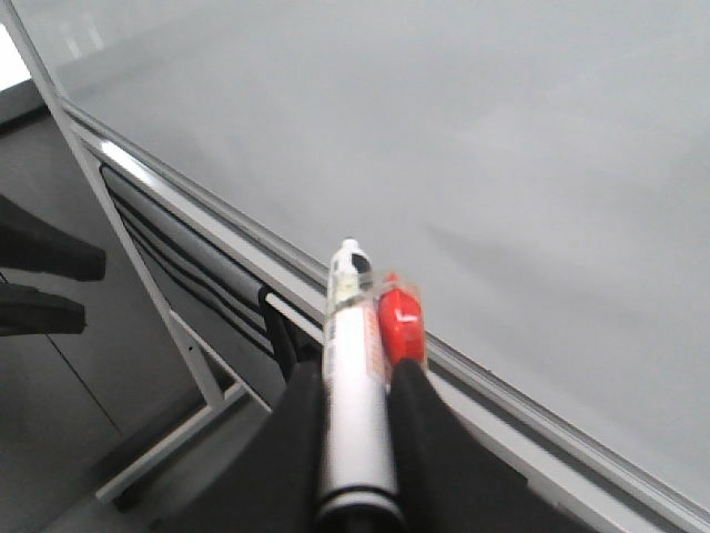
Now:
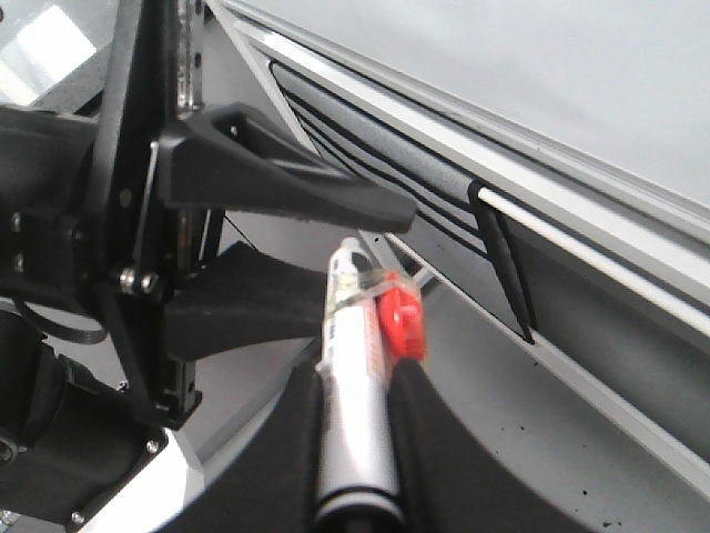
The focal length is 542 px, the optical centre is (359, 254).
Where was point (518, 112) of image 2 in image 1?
[284, 230]
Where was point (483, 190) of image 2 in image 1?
[269, 295]
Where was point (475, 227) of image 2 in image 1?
[264, 328]
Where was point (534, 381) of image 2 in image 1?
hidden
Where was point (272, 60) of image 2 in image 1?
[103, 163]
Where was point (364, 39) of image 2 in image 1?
[179, 158]
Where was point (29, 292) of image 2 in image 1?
moved
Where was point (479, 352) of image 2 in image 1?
hidden
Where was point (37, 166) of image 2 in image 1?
moved
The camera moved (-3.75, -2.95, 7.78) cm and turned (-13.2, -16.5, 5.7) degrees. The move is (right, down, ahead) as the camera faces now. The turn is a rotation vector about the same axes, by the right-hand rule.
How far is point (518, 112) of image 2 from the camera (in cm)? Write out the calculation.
Same point in image 1: (284, 230)
Lens distortion: small
Without the rotation = (284, 230) rotated by (13.2, 16.5, -5.7) degrees = (433, 101)
Disparity in x = 433 - 518 = -85 px
Pixels from centre = 433 - 359 = 74 px
Depth = (focal length * move right - pixels from centre * move ahead) / disparity = (542 * (-3.75) - 74 * 7.78) / (-85) = (-2032.5 - 575.72) / (-85) = -2608.22 / (-85) = 30.7 cm
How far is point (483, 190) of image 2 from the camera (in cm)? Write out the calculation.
Same point in image 1: (269, 295)
Lens distortion: small
Without the rotation = (269, 295) rotated by (13.2, 16.5, -5.7) degrees = (425, 170)
Disparity in x = 425 - 483 = -58 px
Pixels from centre = 425 - 359 = 66 px
Depth = (focal length * move right - pixels from centre * move ahead) / disparity = (542 * (-3.75) - 66 * 7.78) / (-58) = (-2032.5 - 513.48) / (-58) = -2545.98 / (-58) = 43.9 cm
